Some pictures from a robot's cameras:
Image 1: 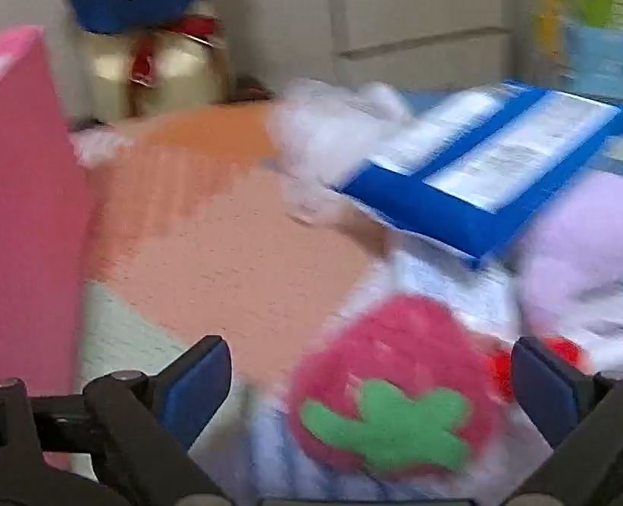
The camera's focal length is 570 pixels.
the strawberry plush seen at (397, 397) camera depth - 14.9 cm
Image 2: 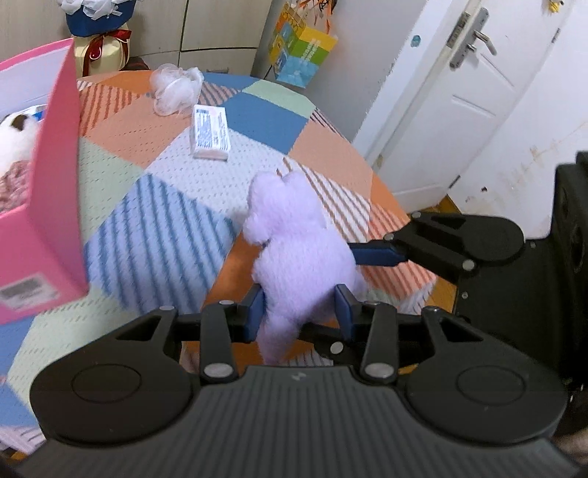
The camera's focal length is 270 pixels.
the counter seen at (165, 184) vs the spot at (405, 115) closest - The counter seen at (165, 184)
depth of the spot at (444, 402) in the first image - 15.0 cm
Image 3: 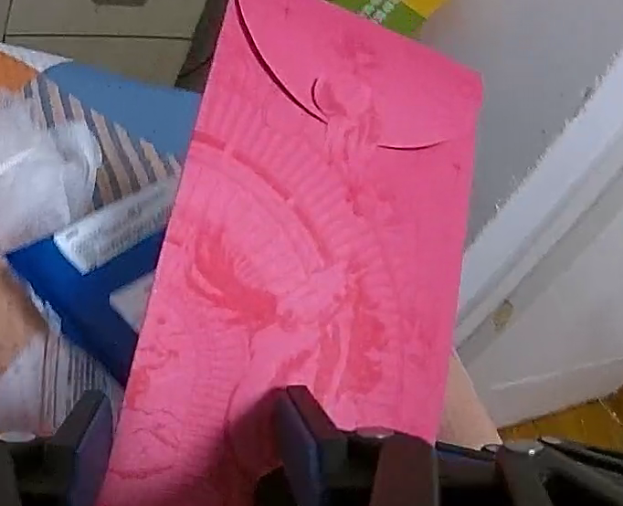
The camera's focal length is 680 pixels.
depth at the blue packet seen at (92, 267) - 25.2 cm
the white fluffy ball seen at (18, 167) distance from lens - 27.4 cm
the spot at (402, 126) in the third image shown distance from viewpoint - 20.3 cm
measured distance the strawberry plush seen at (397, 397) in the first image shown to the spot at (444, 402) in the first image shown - 1.4 cm
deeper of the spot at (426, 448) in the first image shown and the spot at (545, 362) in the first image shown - The spot at (426, 448) in the first image shown
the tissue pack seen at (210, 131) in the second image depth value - 28.2 cm
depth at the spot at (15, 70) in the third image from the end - 21.1 cm
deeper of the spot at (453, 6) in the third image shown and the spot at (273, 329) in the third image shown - The spot at (453, 6) in the third image shown
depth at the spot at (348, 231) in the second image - 29.2 cm
